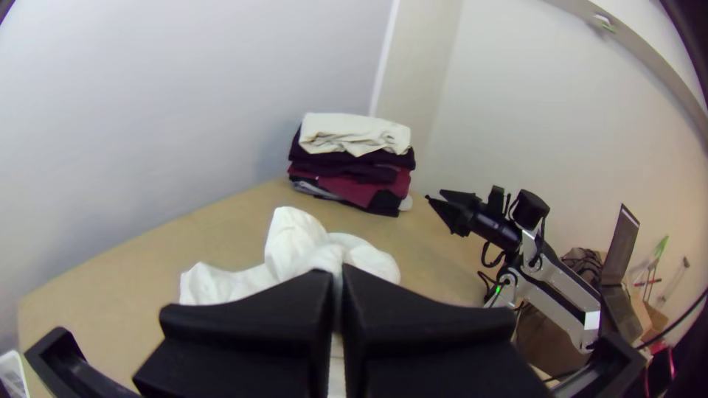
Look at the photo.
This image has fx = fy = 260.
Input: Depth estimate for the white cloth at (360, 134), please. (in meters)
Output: 0.61 m or so.
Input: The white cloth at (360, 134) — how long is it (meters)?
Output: I'd say 0.29 m.
